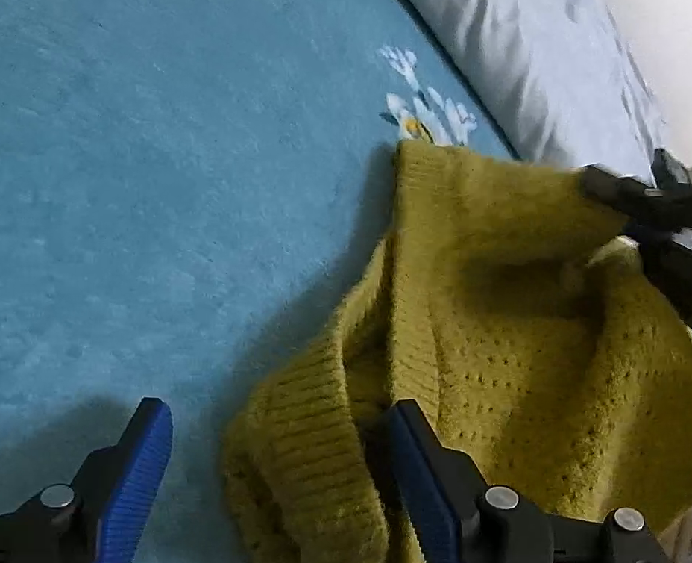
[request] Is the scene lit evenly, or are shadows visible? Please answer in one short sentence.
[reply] Soft shadows are visible, so the scene is not lit evenly.
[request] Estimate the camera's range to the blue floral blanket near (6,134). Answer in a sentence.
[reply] The range from the camera to the blue floral blanket near (6,134) is 4.1in.
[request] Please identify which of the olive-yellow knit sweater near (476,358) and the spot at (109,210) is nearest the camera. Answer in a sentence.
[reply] Measured from the camera, the closer of the olive-yellow knit sweater near (476,358) and the spot at (109,210) is the spot at (109,210).
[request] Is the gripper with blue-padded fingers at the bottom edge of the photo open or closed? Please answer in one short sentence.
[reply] The gripper is open.
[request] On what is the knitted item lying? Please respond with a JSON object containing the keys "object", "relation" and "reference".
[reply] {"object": "knitted item", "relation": "on", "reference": "blue fabric with a white flower pattern"}
